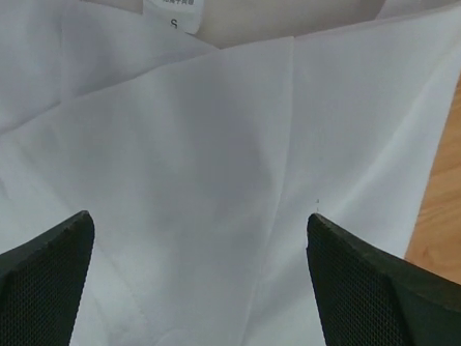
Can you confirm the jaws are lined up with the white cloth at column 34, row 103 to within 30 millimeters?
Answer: No.
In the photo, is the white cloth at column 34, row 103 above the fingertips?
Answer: Yes.
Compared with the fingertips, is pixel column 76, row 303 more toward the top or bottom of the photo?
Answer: Bottom.
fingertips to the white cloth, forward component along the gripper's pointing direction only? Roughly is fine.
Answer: 55 millimeters.
